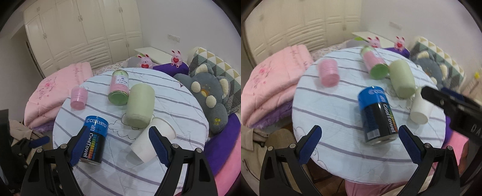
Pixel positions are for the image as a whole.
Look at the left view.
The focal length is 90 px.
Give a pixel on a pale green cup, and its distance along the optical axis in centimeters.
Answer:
[140,105], 21.8 centimeters

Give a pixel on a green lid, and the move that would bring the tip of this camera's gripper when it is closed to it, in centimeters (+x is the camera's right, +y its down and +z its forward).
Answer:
(118, 98), offset (-0.1, -5.2, 16.1)

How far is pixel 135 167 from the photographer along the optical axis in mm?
173

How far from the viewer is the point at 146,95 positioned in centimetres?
23.2

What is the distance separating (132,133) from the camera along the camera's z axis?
23.5 cm

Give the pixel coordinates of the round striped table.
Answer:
(173, 105)

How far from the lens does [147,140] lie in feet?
0.535

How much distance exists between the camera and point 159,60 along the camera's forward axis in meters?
1.075

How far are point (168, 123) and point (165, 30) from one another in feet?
5.090

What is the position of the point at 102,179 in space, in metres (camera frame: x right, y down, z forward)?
(-0.038, 0.176, 0.159)

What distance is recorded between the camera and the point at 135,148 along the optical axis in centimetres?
16.1

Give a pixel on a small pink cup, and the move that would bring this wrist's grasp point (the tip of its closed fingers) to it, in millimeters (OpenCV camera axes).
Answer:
(79,98), offset (-139, -55, 174)

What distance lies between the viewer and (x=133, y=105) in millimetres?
224

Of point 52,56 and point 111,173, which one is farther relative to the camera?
point 52,56

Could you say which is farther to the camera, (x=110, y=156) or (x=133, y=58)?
(x=133, y=58)

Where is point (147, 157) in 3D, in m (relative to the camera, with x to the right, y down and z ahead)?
(0.053, 0.104, 0.150)

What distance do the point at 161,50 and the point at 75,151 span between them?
1.787 m

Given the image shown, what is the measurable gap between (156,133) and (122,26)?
2.073 m

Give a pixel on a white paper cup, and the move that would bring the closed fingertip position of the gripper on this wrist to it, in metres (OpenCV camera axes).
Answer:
(142,144), offset (0.045, 0.041, 0.032)

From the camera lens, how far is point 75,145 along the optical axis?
75mm

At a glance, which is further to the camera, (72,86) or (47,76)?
(47,76)

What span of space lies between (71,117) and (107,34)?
6.029 feet
